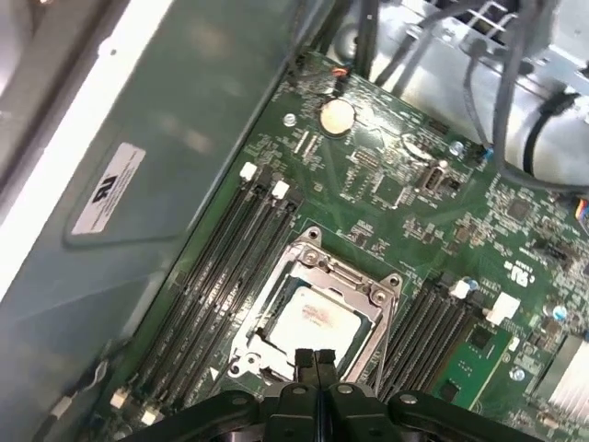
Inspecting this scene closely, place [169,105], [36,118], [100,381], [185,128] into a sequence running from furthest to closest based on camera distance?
[100,381]
[185,128]
[169,105]
[36,118]

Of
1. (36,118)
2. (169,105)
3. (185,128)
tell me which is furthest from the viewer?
(185,128)

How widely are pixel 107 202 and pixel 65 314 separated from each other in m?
0.048

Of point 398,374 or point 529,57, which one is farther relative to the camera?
point 398,374

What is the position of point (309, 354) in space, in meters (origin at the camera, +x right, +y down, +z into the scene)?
(0.007, 0.052, 0.146)

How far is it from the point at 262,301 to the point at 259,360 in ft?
0.112

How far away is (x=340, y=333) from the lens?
21.0 cm

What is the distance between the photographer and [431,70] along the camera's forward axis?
0.761 ft

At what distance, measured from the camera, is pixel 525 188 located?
0.218 m

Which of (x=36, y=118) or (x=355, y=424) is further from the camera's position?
(x=355, y=424)

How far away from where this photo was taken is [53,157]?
6.9 cm

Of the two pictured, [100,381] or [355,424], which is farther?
[100,381]

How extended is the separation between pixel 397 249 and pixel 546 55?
117 millimetres

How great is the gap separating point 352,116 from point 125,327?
0.181 m

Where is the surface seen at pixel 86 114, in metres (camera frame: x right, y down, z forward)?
(-0.040, -0.021, 0.069)

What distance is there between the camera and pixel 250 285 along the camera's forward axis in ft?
0.709

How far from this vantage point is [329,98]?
0.212 meters

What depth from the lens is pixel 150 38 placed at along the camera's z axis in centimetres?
7.1

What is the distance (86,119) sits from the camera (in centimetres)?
7.0

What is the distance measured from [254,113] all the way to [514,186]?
0.161 meters

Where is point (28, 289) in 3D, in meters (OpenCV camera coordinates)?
(-0.070, 0.017, 0.096)

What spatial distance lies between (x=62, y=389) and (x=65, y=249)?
0.108m

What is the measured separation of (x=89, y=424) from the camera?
219 mm
